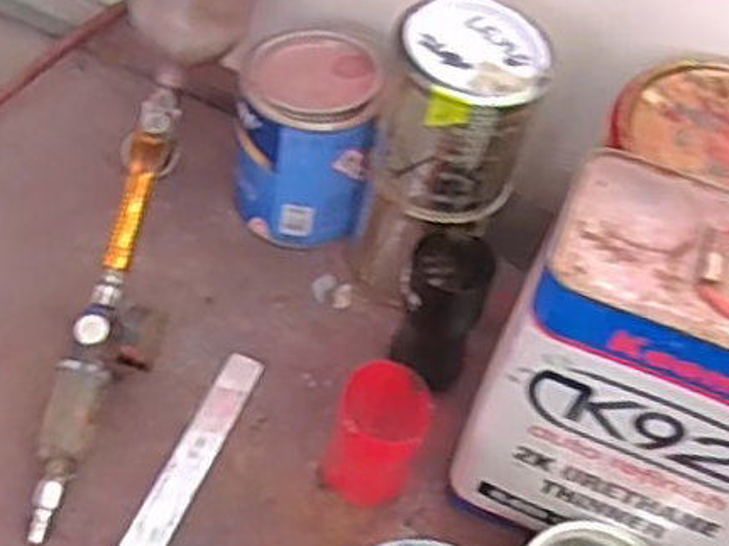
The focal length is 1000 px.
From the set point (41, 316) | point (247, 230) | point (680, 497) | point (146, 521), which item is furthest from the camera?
point (247, 230)

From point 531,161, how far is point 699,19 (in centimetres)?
15.0

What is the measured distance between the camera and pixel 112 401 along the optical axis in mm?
684

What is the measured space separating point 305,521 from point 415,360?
0.442 ft

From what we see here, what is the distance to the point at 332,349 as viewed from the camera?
741 mm

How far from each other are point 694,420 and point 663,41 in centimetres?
29.3

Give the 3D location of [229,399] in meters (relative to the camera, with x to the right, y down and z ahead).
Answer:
(-0.095, 0.089, 0.698)

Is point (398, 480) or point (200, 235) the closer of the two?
point (398, 480)

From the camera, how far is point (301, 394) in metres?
0.712

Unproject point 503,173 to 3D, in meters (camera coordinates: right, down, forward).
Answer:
(0.093, -0.067, 0.678)

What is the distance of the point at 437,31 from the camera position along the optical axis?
0.649m

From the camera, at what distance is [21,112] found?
2.701 feet

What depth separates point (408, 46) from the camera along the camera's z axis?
0.625 meters

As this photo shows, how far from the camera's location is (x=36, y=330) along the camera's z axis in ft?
2.334

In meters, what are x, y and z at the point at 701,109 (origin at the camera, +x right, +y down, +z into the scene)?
(0.213, -0.104, 0.651)

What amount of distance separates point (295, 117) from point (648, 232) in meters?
0.284

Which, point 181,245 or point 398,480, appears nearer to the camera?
point 398,480

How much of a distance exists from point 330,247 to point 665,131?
27.8cm

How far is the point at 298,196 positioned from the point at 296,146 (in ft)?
0.154

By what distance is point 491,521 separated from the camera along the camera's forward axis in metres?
0.671

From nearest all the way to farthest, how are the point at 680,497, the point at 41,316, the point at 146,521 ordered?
the point at 680,497, the point at 146,521, the point at 41,316

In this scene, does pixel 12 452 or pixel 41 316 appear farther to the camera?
pixel 41 316

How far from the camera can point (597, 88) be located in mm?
725
